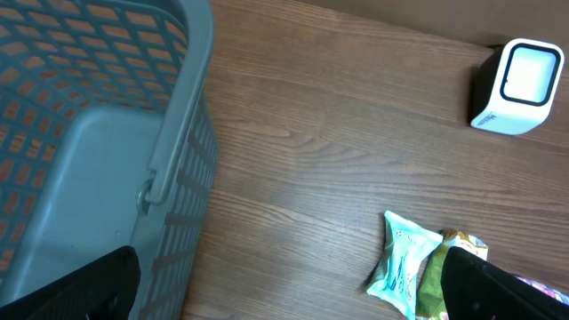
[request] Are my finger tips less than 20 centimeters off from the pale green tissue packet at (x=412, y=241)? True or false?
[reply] false
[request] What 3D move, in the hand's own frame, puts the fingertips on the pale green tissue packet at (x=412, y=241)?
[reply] right: 17.8 centimeters, then down: 20.7 centimeters, then forward: 24.4 centimeters
